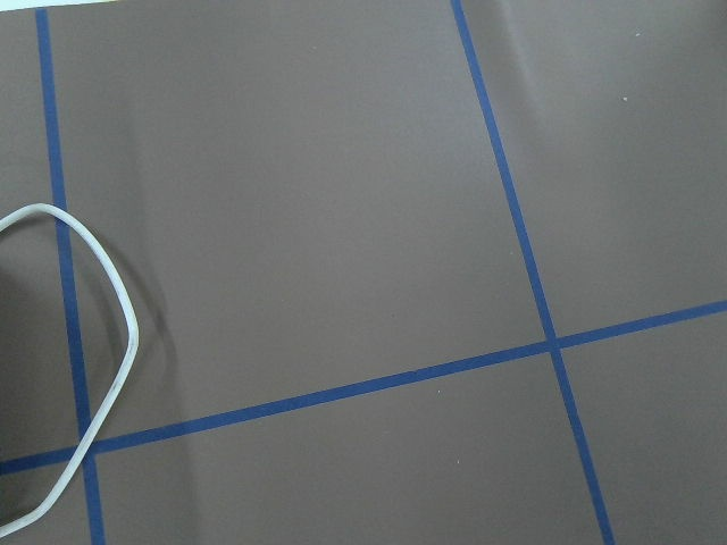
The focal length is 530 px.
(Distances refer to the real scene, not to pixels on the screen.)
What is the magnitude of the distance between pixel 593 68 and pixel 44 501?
2.097 ft

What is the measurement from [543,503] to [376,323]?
211mm

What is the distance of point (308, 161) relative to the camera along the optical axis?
48.8 cm

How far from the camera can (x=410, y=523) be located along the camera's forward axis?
43.5cm

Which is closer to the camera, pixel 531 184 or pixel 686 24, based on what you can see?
pixel 531 184

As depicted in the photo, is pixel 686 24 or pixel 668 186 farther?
pixel 686 24

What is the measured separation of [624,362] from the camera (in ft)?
1.60

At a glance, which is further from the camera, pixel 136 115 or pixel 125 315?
pixel 136 115

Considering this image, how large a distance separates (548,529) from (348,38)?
0.49 metres

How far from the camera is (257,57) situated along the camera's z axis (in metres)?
0.50

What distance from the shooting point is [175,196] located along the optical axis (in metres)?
0.46

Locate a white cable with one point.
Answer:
(122,293)

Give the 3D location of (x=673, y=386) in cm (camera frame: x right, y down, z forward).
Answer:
(28.9, 10.5, 49.1)

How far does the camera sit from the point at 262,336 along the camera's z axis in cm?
45.0

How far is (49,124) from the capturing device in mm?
463

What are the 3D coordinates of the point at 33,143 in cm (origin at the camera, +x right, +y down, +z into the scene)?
(-28.7, -11.4, 45.7)

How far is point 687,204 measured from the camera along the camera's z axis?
21.02 inches

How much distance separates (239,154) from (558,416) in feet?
1.22
